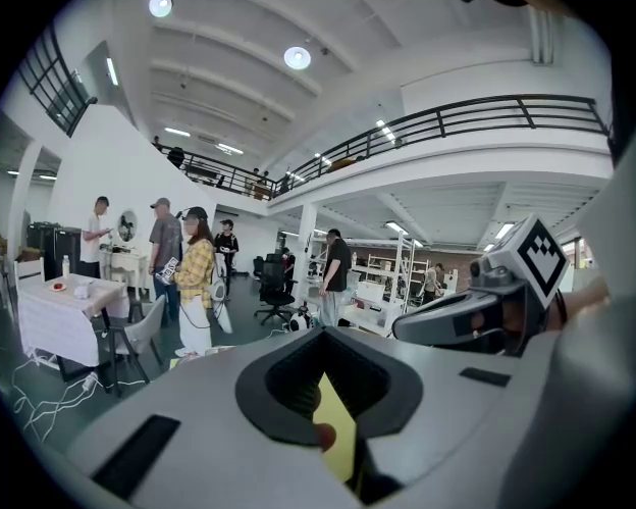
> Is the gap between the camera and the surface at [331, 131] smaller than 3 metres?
Nope.
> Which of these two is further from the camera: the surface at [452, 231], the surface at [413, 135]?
The surface at [452, 231] is more distant.
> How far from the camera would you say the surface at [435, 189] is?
2.11 metres from the camera.
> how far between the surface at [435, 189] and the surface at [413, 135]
I'd say 0.98 metres.
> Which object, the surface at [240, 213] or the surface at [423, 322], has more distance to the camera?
The surface at [240, 213] is more distant.
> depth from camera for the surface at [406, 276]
Somewhere near 2.04 metres.
